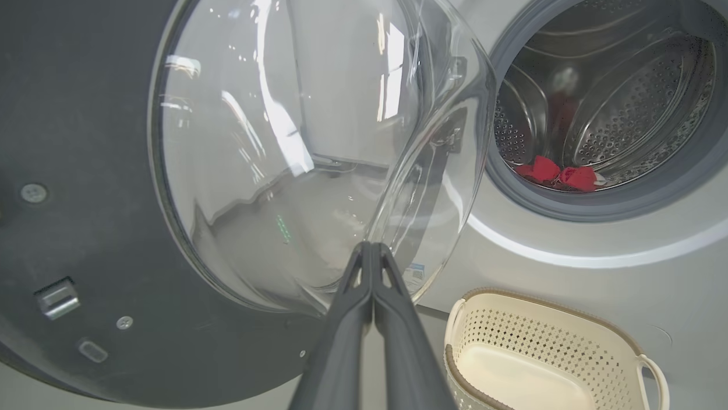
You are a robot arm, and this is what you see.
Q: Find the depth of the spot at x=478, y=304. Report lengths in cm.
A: 50.4
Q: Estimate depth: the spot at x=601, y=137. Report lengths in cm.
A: 56.8
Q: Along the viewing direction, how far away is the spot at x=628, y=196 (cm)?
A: 37.6
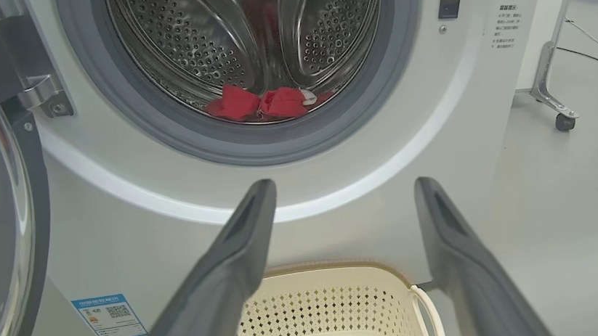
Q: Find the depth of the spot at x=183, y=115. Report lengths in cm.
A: 38.2
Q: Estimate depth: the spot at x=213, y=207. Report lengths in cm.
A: 42.6
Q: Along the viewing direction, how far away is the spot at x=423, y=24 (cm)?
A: 32.3
